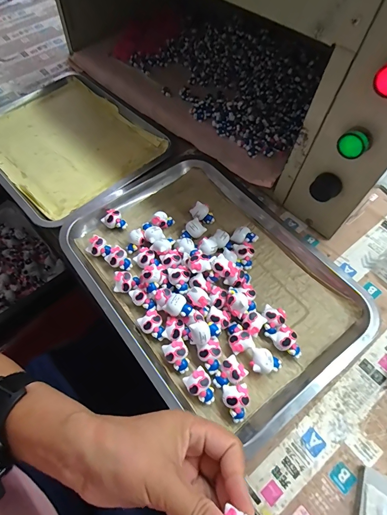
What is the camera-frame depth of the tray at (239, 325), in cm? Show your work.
Edge pixels: (94, 205), (296, 415)
Physical size parallel to the image plane ~ 36.9 cm
Size in the image = sqrt((296 - 94)**2 + (415 - 205)**2) = 291 px
Focal length ~ 310 px
Distance = focal length * physical size / size in the image = 310 * 36.9 / 291 = 39.3 cm
